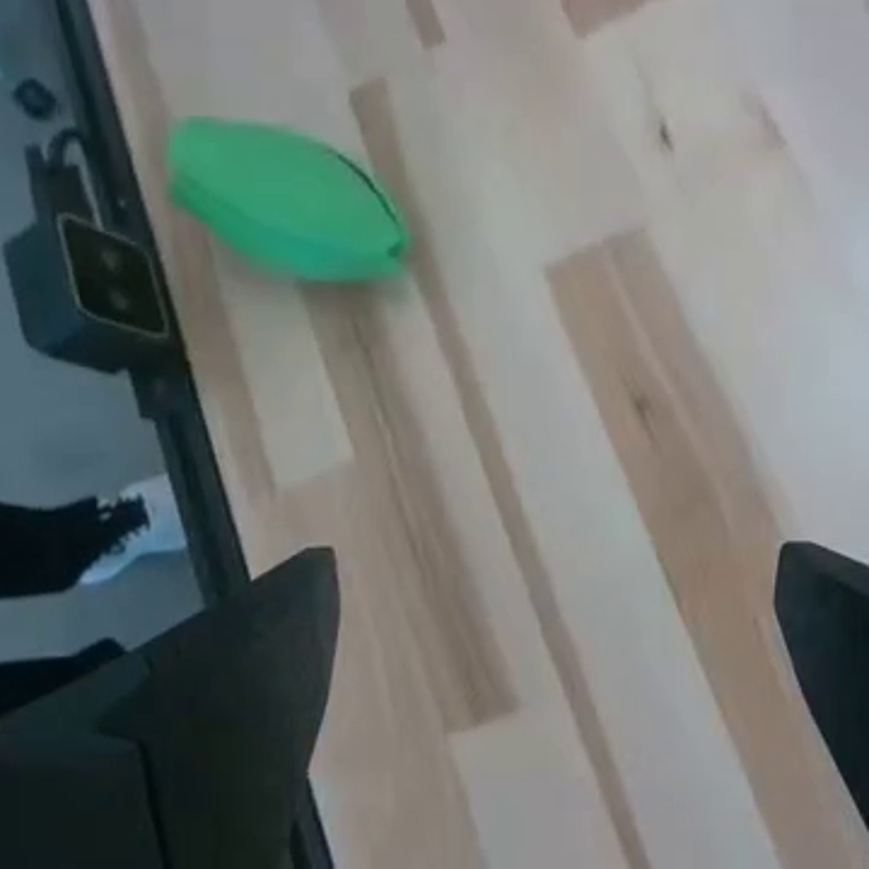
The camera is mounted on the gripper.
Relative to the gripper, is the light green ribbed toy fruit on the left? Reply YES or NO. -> YES.
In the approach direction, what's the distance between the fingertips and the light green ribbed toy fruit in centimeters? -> 17.9 cm.
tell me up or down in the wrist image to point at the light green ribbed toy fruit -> Up.
